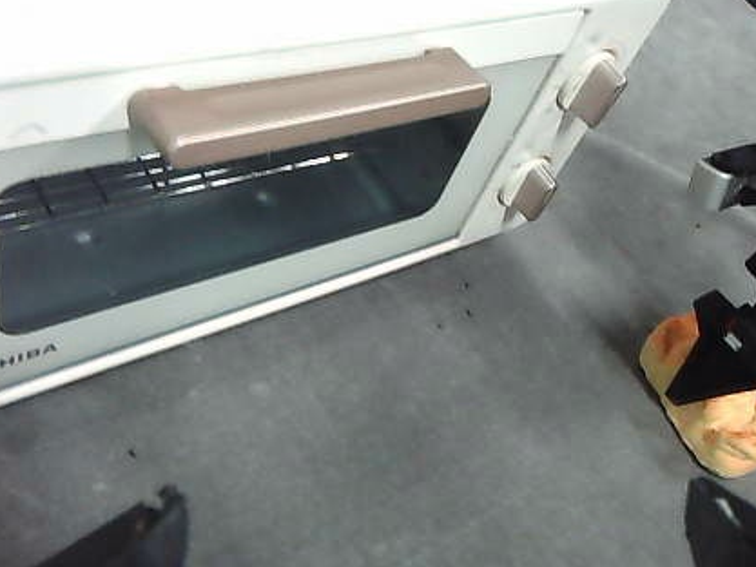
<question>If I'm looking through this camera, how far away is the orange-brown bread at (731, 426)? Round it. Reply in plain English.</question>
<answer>Close to 48 cm.</answer>
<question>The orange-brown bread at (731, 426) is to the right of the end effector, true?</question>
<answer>Yes</answer>
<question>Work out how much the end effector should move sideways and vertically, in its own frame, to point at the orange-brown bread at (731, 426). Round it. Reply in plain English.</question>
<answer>Go 17 cm to the right and 16 cm down.</answer>
